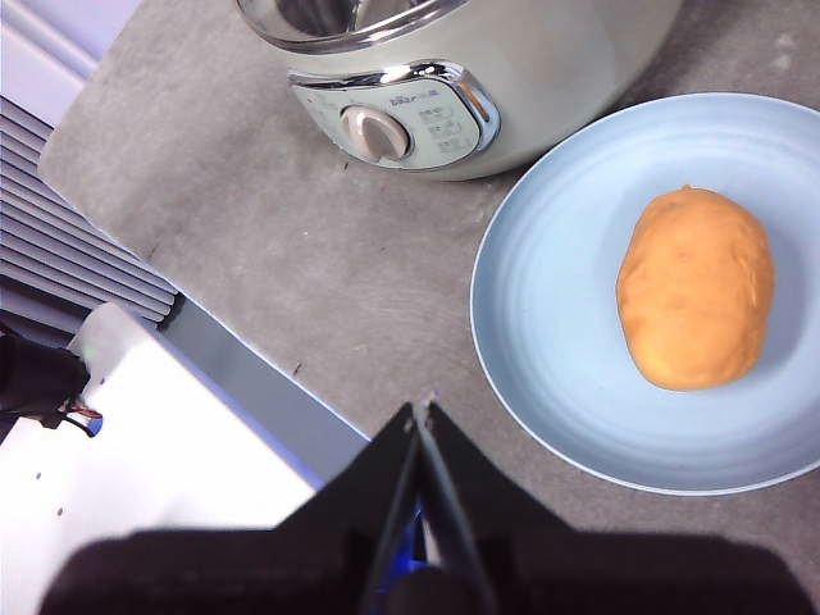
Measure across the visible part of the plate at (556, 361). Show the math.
Real span ≈ 19.7 cm
Endpoints: (645, 104), (645, 488)
Span in pixels = 488 - 104 = 384 px
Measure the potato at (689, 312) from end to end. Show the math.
Real span ≈ 8.6 cm
Endpoints: (675, 388), (714, 192)
Span in pixels = √((714 - 675)² + (388 - 192)²) = 200 px
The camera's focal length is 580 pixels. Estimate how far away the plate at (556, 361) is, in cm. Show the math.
Distance from the camera = focal length × real span / span in pixels = 580 × 19.7 / 384 = 29.8 cm
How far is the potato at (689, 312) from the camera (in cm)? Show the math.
Distance from the camera = focal length × real span / span in pixels = 580 × 8.6 / 200 = 24.9 cm
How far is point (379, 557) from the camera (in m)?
0.079
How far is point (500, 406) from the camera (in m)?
0.314
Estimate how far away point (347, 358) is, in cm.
37.4
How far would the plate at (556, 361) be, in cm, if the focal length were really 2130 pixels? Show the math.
Distance from the camera = focal length × real span / span in pixels = 2130 × 19.7 / 384 = 109.3 cm
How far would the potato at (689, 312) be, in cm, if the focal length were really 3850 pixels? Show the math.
Distance from the camera = focal length × real span / span in pixels = 3850 × 8.6 / 200 = 165.6 cm
